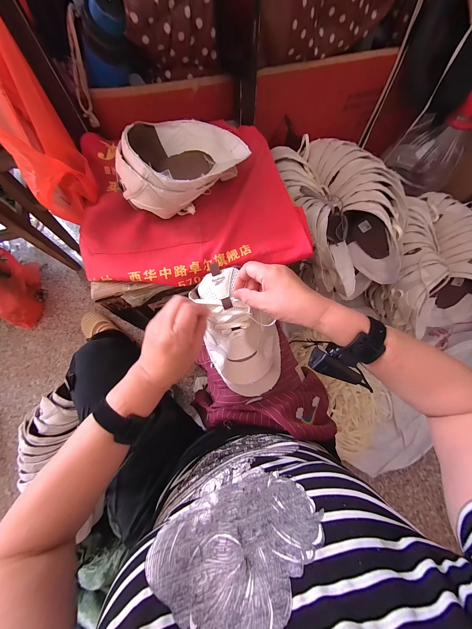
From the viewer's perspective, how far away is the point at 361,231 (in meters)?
0.599

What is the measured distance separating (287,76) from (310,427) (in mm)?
743

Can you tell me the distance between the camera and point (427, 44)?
52.6 cm

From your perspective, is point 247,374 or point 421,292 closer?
point 247,374

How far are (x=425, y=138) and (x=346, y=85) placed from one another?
1.066ft

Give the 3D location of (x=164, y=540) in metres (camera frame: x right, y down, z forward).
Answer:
(-0.066, 0.207, 0.202)

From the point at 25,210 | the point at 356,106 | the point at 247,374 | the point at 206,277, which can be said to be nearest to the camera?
the point at 247,374

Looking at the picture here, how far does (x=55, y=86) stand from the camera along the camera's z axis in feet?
1.228

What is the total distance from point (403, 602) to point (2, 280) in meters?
1.069

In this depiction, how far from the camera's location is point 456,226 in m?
0.672

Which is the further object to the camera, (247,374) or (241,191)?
(241,191)

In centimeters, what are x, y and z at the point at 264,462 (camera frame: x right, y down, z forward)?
(3.6, 18.6, 27.8)

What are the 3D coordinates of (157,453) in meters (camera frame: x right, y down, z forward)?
(-0.133, 0.236, 0.373)

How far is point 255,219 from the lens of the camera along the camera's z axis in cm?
43.3

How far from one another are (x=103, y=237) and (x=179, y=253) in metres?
0.149

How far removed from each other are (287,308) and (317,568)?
23.1cm

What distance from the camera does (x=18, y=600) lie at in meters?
0.187

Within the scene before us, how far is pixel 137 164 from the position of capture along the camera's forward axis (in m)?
0.342

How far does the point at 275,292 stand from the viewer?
0.947 ft

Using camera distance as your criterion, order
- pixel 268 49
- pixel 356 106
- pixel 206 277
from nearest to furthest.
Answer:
pixel 206 277 → pixel 268 49 → pixel 356 106

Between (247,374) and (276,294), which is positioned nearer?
(276,294)

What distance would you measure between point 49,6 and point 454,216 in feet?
3.657

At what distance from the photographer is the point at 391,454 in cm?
69.5
